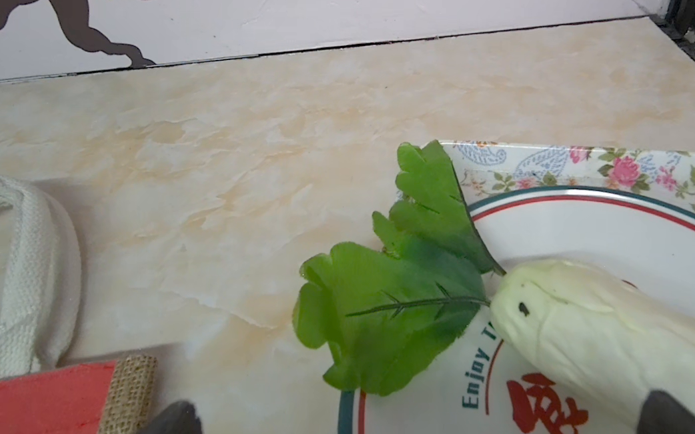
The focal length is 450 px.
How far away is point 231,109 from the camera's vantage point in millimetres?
384

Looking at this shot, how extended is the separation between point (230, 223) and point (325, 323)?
13.3 centimetres

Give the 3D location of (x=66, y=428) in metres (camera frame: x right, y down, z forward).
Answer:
(-0.111, 0.079, 0.214)

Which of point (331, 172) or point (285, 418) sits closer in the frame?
point (285, 418)

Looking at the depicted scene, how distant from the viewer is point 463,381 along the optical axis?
188 millimetres

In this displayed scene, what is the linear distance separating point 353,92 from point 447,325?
235 mm

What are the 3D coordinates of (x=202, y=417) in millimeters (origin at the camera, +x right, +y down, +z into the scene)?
(-60, 80, 219)

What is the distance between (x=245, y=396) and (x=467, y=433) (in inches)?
3.94

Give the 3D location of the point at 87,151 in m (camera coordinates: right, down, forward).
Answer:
(-0.194, -0.050, 0.376)

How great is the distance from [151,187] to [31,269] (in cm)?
7.9

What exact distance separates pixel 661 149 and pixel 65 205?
0.400 meters

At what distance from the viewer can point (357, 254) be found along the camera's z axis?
7.89 inches

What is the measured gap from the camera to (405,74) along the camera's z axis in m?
0.380

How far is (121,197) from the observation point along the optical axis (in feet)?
1.083

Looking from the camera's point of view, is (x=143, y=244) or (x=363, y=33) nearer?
(x=143, y=244)

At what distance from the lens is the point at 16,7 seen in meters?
0.472

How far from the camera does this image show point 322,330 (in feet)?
0.599

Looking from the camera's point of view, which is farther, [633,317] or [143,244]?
[143,244]

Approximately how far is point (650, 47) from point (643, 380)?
12.94 inches

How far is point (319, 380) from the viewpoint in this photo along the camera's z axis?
21.7cm

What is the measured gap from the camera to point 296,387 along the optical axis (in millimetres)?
217

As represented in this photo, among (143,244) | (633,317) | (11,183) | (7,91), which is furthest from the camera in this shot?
(7,91)

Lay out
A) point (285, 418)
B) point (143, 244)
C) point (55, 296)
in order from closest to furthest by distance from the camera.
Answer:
point (285, 418), point (55, 296), point (143, 244)
